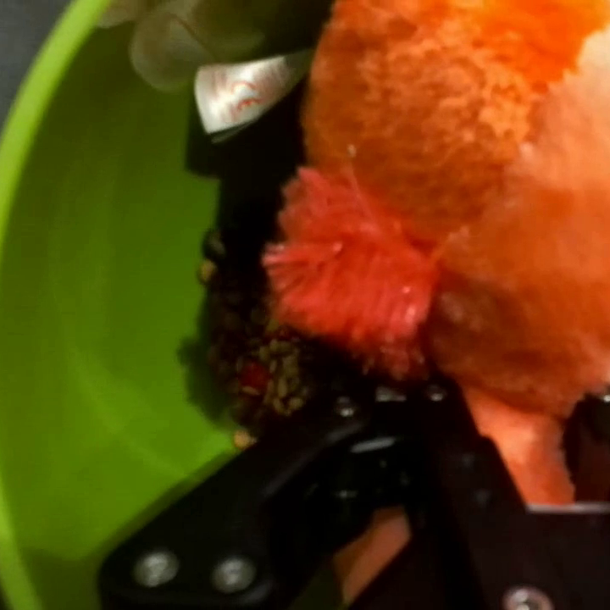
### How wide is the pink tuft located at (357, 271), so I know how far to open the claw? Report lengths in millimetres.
Roughly 32 mm

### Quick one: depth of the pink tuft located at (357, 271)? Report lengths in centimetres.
Roughly 12.0 cm

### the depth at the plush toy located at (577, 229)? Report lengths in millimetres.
Roughly 110 mm

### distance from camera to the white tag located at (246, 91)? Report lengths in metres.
Roughly 0.138 m

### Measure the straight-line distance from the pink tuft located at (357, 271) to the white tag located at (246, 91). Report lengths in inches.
Roughly 2.0 in

